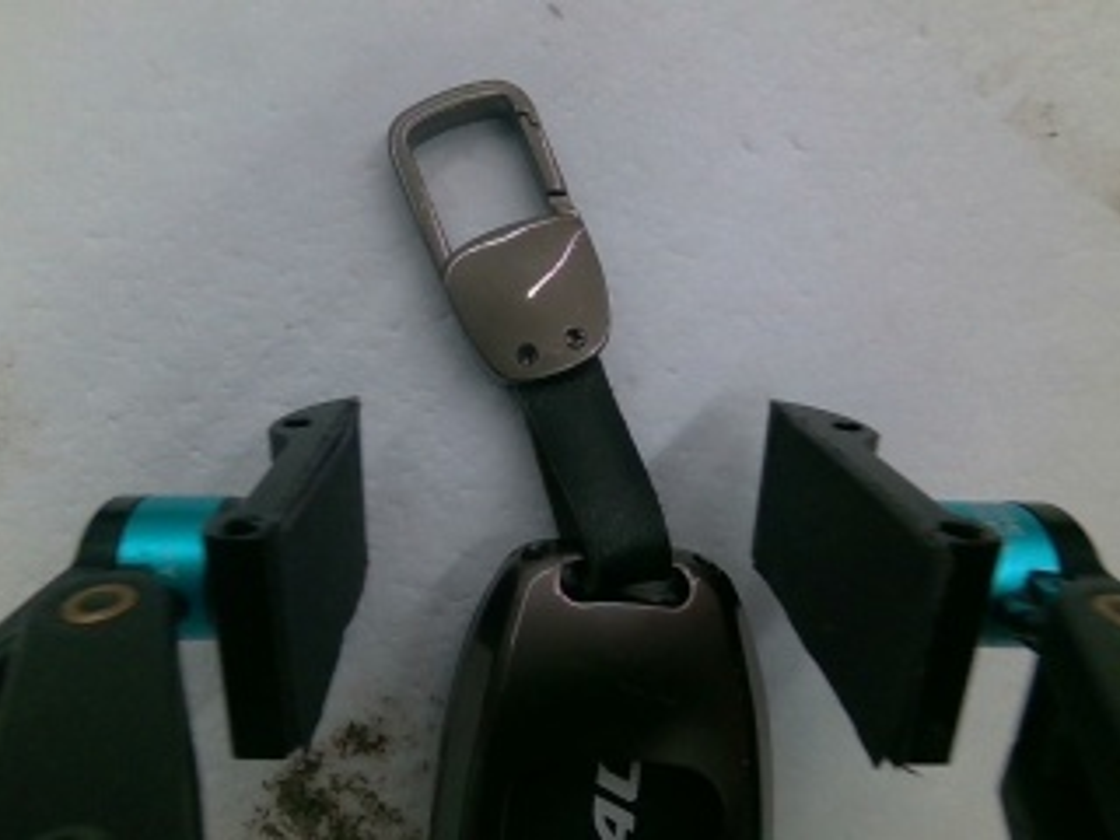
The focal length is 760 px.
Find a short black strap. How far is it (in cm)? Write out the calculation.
Location: (607, 502)
Endpoints: (562, 377), (631, 583)
Span in the image = √((631 - 562)² + (583 - 377)²) = 217 px
Physical span ≈ 2.8 cm
Distance = focal length · physical span / span in the image = 760 · 2.8 / 217 = 9.8 cm
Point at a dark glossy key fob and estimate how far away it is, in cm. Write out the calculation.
Location: (600, 726)
Endpoints: (453, 691), (754, 691)
Span in the image = 754 - 453 = 301 px
Physical span ≈ 3.6 cm
Distance = focal length · physical span / span in the image = 760 · 3.6 / 301 = 9.1 cm
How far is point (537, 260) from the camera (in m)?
0.102
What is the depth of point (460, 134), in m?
0.110
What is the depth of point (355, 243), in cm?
10.9
